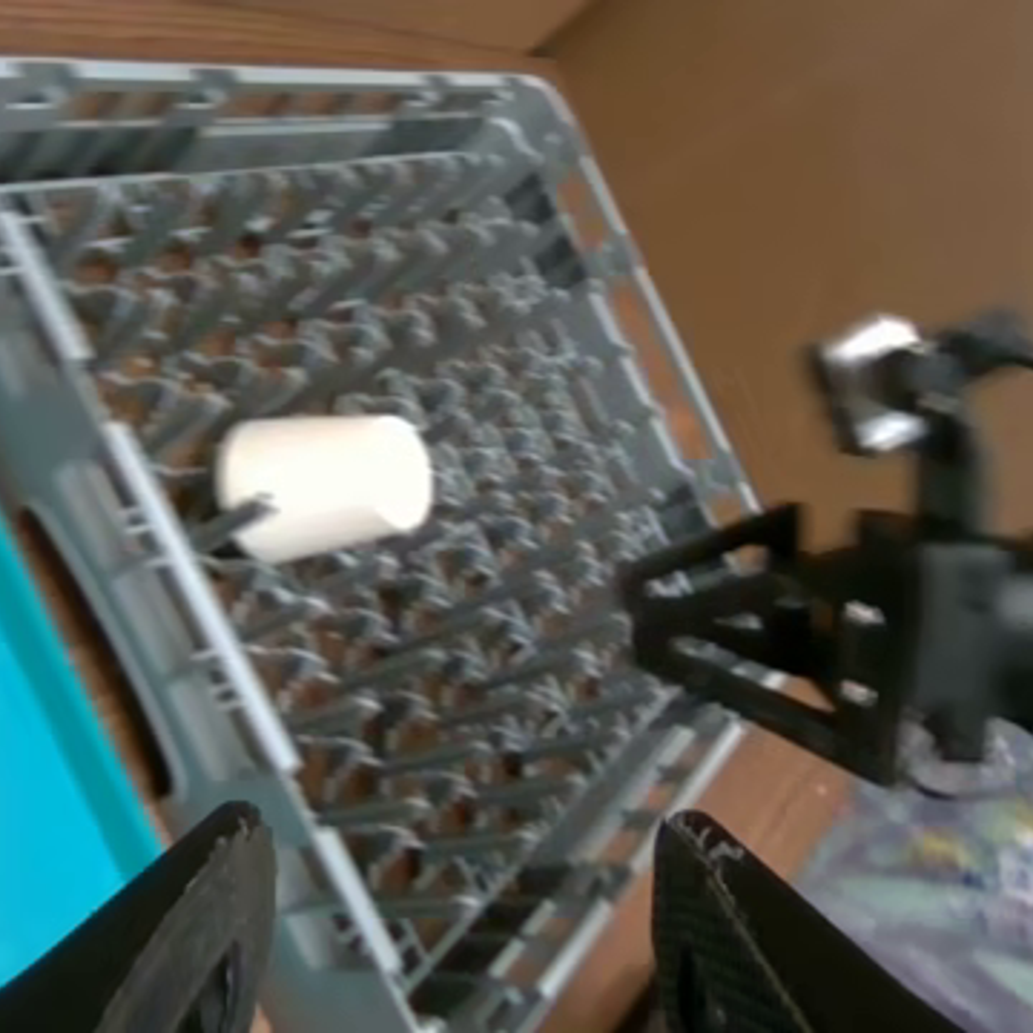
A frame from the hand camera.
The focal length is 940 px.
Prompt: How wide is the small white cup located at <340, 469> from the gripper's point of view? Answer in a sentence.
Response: The span of the small white cup located at <340, 469> from edge to edge is 6.7 centimetres.

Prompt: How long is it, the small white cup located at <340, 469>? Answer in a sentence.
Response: The true length of the small white cup located at <340, 469>, not its pixel size, is 10.6 centimetres.

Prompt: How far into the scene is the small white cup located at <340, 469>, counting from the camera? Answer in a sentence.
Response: The camera is separated from the small white cup located at <340, 469> by 44.4 centimetres.

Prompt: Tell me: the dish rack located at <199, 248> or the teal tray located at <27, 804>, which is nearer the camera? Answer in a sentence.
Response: Between the teal tray located at <27, 804> and the dish rack located at <199, 248>, the nearer to the camera turns out to be the teal tray.

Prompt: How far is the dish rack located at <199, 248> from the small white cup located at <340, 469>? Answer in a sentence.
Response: Taking depth into account, the dish rack located at <199, 248> and the small white cup located at <340, 469> are 19.7 centimetres apart.

